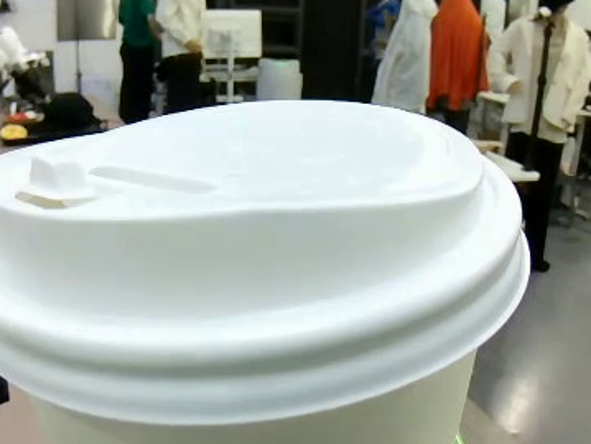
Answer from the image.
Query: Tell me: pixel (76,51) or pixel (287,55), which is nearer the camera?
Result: Pixel (76,51)
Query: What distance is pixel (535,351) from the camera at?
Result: Roughly 2.67 metres
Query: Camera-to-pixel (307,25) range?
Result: Roughly 6.75 metres
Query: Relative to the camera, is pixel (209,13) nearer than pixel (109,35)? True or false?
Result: True
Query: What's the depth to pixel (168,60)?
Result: Roughly 4.12 metres
